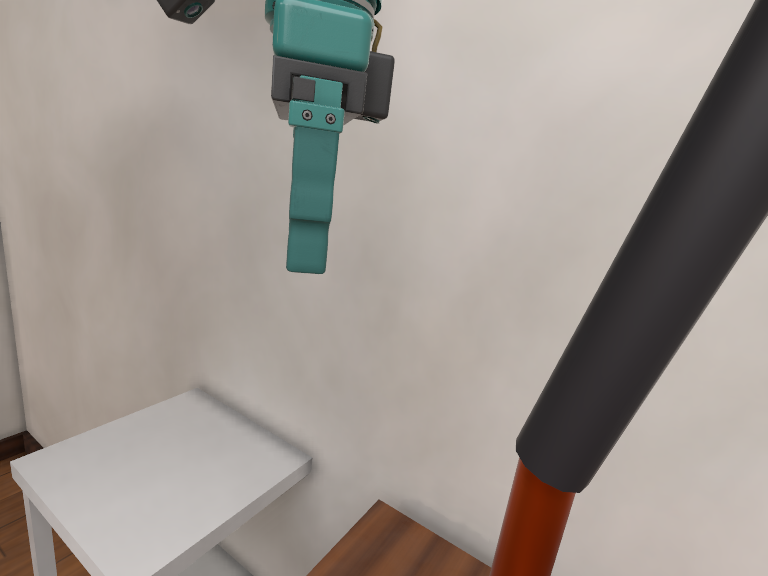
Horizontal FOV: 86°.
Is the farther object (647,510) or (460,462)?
(460,462)

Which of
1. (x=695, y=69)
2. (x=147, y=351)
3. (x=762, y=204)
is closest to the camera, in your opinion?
(x=762, y=204)

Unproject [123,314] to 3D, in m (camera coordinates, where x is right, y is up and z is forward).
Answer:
(-0.655, -0.067, 1.041)

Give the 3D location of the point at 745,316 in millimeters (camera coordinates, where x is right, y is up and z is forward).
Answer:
(334, -26, 382)

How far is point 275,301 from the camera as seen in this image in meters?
0.727

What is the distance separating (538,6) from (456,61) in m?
0.098

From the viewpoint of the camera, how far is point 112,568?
1.664 feet

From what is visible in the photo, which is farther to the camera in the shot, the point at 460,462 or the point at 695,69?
the point at 460,462

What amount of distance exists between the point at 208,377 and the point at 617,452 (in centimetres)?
75.9

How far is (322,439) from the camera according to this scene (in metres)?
0.719

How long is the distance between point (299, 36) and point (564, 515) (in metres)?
0.234

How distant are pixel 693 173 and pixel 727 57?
3.2 centimetres

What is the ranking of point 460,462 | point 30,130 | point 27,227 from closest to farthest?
point 460,462, point 30,130, point 27,227

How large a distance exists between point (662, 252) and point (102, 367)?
1.377m

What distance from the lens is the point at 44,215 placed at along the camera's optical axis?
1206mm

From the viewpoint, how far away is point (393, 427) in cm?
62.9

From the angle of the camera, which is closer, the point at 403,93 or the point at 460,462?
the point at 403,93

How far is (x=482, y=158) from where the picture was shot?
19.28 inches

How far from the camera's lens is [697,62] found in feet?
1.219

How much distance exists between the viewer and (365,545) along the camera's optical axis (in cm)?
52.5

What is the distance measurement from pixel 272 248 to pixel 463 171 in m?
0.361

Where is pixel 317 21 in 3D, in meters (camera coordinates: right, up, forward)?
(-0.032, 0.127, 0.198)

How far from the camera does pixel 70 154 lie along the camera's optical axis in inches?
41.56
